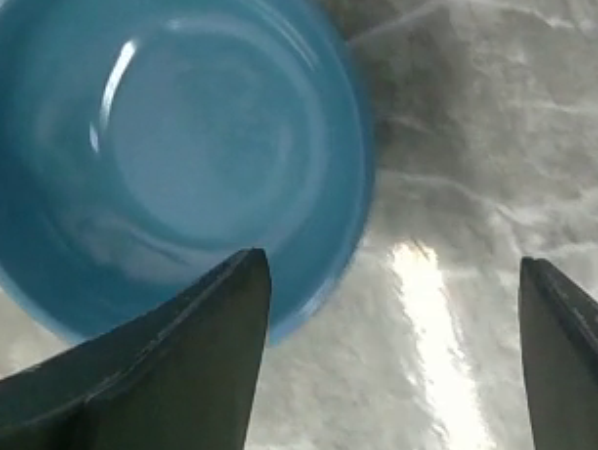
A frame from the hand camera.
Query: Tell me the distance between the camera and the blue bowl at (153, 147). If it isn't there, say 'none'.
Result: approx. 24.6 cm
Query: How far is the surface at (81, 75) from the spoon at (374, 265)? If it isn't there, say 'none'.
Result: none
